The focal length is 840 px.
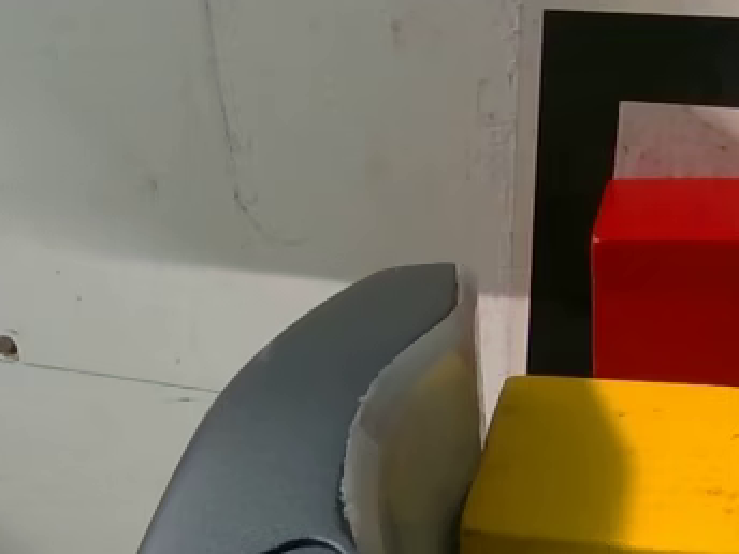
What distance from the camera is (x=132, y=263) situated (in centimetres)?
24.6

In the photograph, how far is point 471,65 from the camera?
0.627 ft

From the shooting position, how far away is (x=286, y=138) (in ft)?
0.701

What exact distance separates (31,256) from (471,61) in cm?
14.4

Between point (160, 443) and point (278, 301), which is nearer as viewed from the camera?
point (278, 301)

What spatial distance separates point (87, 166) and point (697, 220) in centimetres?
15.9

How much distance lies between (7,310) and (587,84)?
18.6cm

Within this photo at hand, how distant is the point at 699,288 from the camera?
154 mm

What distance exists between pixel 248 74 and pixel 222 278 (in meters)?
0.057

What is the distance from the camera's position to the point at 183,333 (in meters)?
0.251

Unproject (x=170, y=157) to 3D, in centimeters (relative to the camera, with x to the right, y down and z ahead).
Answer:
(-5.0, -3.0, 22.7)

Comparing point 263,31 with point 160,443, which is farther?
point 160,443

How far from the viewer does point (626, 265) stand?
15.7 cm

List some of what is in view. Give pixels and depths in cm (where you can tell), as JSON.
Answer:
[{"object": "red cube", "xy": [699, 288], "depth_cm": 15.4}, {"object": "tabletop", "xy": [224, 71], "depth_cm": 21.2}, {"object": "yellow cube", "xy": [615, 490]}]

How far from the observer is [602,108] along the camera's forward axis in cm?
18.5

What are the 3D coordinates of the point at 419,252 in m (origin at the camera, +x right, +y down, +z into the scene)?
(0.013, -0.006, 0.215)

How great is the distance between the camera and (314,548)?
72 millimetres
